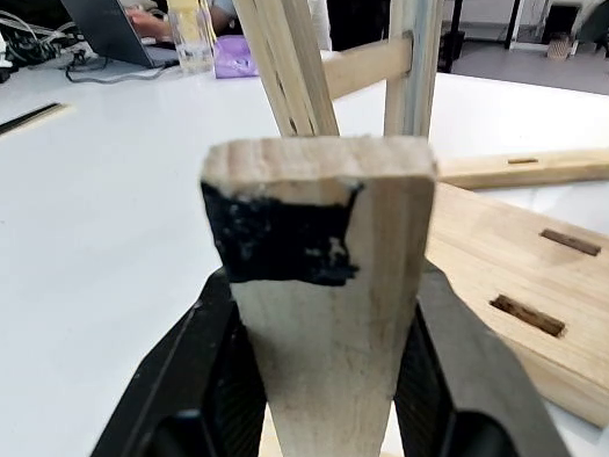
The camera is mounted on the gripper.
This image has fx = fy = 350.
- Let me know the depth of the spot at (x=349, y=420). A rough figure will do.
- It's 3in away.
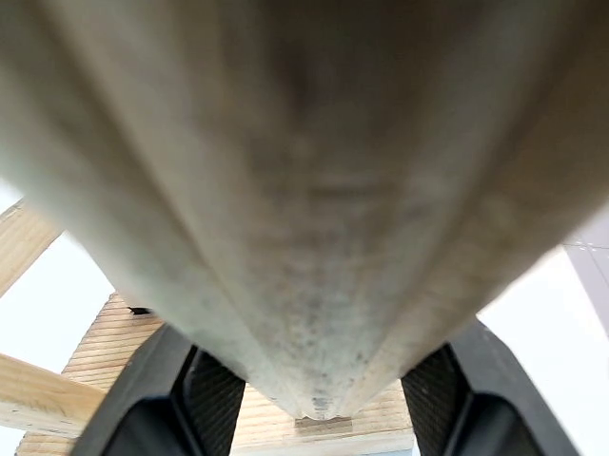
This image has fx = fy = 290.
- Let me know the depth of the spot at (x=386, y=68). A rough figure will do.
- It's 1in away.
